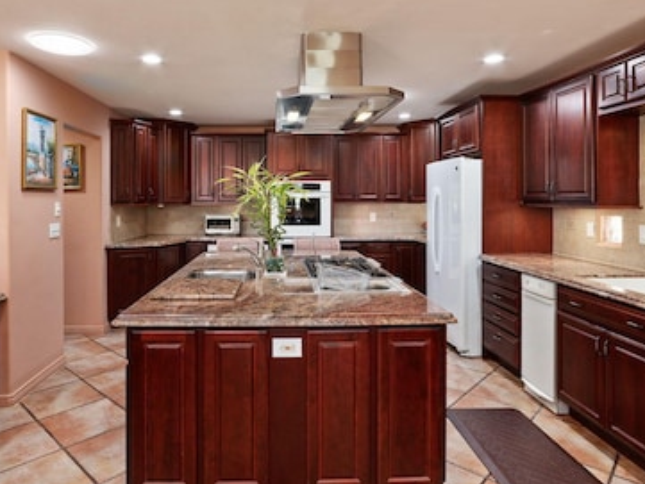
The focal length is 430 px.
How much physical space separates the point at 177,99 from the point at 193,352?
10.0 feet

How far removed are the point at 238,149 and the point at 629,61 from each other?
4.05 metres

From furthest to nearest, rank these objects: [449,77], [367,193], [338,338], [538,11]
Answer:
[367,193] → [449,77] → [538,11] → [338,338]

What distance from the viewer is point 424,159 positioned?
18.3 feet

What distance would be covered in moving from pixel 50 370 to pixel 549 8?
4302 millimetres

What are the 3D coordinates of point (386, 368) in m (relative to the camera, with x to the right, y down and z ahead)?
(0.27, 0.55, 1.99)

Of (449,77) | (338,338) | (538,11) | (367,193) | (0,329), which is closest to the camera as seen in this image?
(338,338)

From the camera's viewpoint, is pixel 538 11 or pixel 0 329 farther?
pixel 0 329

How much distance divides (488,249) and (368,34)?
7.75 feet

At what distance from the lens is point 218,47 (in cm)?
267

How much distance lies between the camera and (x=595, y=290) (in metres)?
2.71

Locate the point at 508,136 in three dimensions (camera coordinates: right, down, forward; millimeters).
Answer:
(1658, -988, 3975)

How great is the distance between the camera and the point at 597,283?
2797 millimetres

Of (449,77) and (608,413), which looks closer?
(608,413)

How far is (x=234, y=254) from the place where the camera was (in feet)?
13.0

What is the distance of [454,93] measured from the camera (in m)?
4.18

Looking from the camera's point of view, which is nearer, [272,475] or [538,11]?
[272,475]

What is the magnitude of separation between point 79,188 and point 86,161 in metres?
0.30

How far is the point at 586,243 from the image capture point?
12.2 feet

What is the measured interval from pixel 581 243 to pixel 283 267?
256cm

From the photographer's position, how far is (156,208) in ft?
18.6

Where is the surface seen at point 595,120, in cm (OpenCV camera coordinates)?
(190, -88, 313)

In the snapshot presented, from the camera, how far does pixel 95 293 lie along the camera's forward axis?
14.6 feet
